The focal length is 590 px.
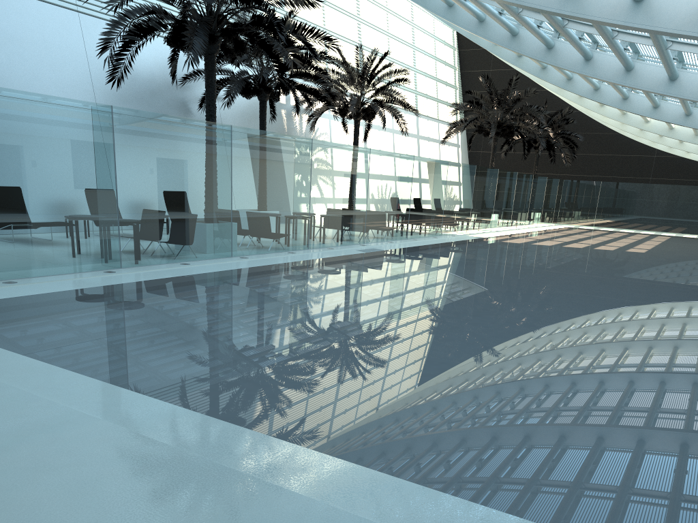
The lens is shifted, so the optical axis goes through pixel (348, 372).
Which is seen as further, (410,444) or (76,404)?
(76,404)

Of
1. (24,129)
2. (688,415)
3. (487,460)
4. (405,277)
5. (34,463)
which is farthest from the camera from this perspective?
(405,277)

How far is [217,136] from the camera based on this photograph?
1174 centimetres

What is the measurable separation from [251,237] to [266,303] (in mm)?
5206

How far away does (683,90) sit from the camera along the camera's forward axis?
12.9m

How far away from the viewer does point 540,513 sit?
332 cm

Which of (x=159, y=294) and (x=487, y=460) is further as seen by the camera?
(x=159, y=294)

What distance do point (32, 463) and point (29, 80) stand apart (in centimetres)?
1531

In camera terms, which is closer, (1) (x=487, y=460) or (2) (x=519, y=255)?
(1) (x=487, y=460)

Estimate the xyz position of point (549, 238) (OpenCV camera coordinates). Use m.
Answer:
(8.51, -5.69, 25.20)

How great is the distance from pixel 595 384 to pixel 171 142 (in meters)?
8.72

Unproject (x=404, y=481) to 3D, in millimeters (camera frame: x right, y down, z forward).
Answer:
(334, 662, 3578)

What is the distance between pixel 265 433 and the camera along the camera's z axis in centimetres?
415

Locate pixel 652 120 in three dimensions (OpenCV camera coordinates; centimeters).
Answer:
(1206, -998, 2361)

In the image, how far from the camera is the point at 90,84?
53.9 ft

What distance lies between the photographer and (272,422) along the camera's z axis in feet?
14.3

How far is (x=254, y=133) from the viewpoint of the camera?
12604mm

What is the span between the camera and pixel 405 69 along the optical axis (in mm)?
23020

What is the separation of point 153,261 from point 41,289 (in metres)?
2.77

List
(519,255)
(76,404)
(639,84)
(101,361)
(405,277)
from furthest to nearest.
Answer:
(519,255)
(639,84)
(405,277)
(101,361)
(76,404)

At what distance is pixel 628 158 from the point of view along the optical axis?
35.4 m

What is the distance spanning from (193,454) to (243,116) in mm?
20623

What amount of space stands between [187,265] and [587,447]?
8.84 m
